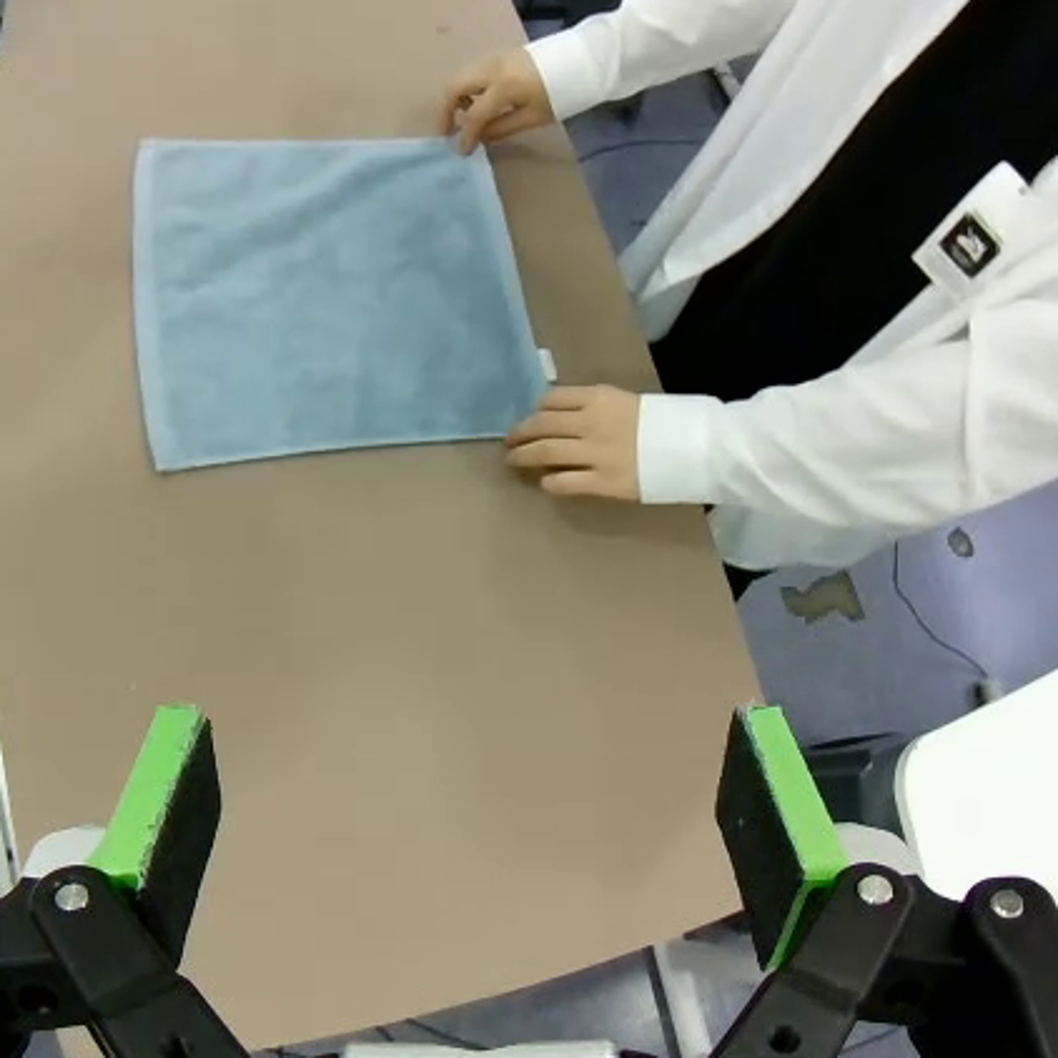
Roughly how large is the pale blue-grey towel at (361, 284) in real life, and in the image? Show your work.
Actual size ≈ 34.5 cm
Edges: (136, 308), (515, 269)
Apparent size = √((515 - 136)² + (308 - 269)²) = 381 px
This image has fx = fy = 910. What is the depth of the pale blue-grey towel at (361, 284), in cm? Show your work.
Depth = focal length × actual size / apparent size = 910 × 34.5 / 381 = 82.4 cm
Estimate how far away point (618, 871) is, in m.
0.645
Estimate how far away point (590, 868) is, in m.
0.641
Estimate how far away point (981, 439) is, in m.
0.525
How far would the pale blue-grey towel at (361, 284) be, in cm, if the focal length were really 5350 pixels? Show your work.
Depth = focal length × actual size / apparent size = 5350 × 34.5 / 381 = 484.4 cm
